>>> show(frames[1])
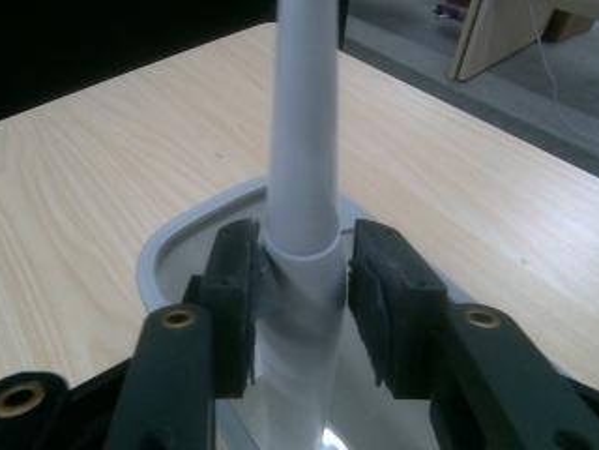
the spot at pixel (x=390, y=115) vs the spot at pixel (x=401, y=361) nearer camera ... the spot at pixel (x=401, y=361)
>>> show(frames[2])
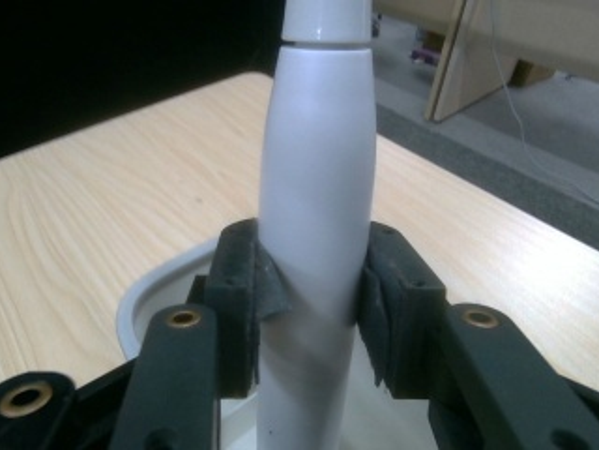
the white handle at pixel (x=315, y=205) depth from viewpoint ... 8 centimetres
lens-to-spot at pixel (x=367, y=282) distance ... 9 centimetres
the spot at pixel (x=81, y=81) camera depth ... 48 centimetres
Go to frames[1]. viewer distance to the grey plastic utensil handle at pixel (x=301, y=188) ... 8 centimetres
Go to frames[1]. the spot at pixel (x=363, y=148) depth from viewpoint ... 34 centimetres
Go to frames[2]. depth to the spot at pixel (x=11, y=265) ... 29 centimetres
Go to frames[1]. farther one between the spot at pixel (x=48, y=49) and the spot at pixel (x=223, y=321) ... the spot at pixel (x=48, y=49)
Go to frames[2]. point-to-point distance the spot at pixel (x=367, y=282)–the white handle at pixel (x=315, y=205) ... 2 centimetres
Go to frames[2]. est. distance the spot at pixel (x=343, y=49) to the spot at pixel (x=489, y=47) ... 163 centimetres
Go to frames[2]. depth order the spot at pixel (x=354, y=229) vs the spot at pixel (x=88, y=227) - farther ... the spot at pixel (x=88, y=227)
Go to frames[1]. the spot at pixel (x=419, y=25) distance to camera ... 197 centimetres
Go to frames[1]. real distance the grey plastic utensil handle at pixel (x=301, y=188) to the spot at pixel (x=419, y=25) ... 218 centimetres
